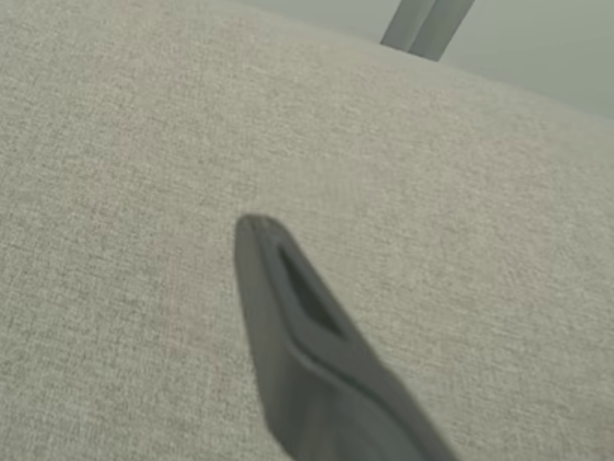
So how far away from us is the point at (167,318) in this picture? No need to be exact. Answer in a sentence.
Looking through the camera, the point at (167,318) is about 23 cm away.
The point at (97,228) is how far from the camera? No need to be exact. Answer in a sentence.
The z-distance from the camera to the point at (97,228) is 24 cm.
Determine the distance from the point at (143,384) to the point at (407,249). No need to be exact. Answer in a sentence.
The point at (407,249) lies at a distance from the point at (143,384) of about 13 cm.
